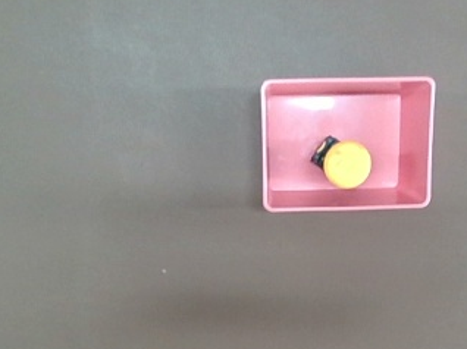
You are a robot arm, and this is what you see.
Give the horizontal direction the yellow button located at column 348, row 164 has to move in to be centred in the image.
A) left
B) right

A) left

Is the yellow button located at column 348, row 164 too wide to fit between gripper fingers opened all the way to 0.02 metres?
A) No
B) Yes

B) Yes

